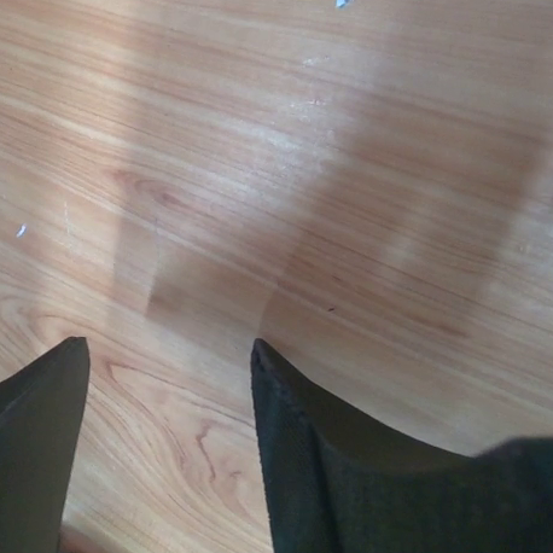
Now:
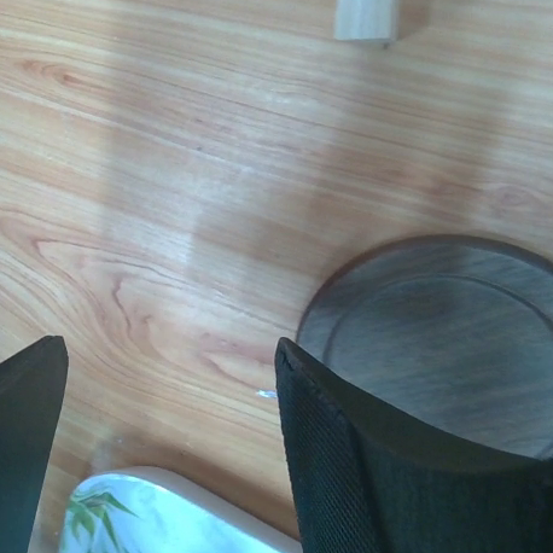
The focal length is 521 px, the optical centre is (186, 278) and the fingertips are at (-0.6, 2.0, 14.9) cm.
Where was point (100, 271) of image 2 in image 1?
[185, 412]
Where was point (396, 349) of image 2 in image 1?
out of view
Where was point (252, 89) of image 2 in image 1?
[414, 256]
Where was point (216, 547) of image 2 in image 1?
out of view
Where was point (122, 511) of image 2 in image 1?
out of view
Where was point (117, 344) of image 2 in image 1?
[196, 490]
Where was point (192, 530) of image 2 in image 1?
out of view
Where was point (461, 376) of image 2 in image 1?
out of view
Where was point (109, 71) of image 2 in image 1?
[220, 199]
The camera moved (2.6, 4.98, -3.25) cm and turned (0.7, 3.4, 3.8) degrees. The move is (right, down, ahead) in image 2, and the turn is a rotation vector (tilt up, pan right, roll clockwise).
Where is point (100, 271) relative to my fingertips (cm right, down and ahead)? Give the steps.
Match in image 1: (185, 412)
Lens distortion: small
Corrected for the turn = (185, 412) rotated by (-0.7, -3.4, -3.8) degrees = (163, 420)
Parallax in y = 420 − 271 = 149 px
Pixels from centre = 420 − 278 = 142 px
Depth = (focal length × move down − pixels from centre × move ahead) / parallax = (521 × 4.98 − 142 × (-3.25)) / 149 = (2594.58 − (-461.5)) / 149 = 3056.08 / 149 = 20.5 cm
Right of the camera = (x − centre x) × depth / focal length = (100 − 186) × 20.5 / 521 = -3.4 cm
Down from the camera = (y − centre y) × depth / focal length = (271 − 278) × 20.5 / 521 = -0.3 cm
Offset = (right, down, depth) − fingertips = (-3.4, -0.3, 20.5) − (-0.6, 2.0, 14.9) = (-2.8, -2.3, 5.6) cm
Would closing now pinch that exact spot? no
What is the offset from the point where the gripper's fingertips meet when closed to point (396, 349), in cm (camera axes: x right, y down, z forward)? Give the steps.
Match in image 1: out of view, so can't triangulate
Depth ≈ 16.1 cm
Right of the camera = (x − centre x) × depth / focal length = (396 − 186) × 16.1 / 521 = 6.5 cm
Down from the camera = (y − centre y) × depth / focal length = (349 − 278) × 16.1 / 521 = 2.2 cm
Offset = (right, down, depth) − fingertips = (6.5, 2.2, 16.1) − (-0.6, 2.0, 14.9) = (7.1, 0.2, 1.2) cm
Would closing now pinch that exact spot? no
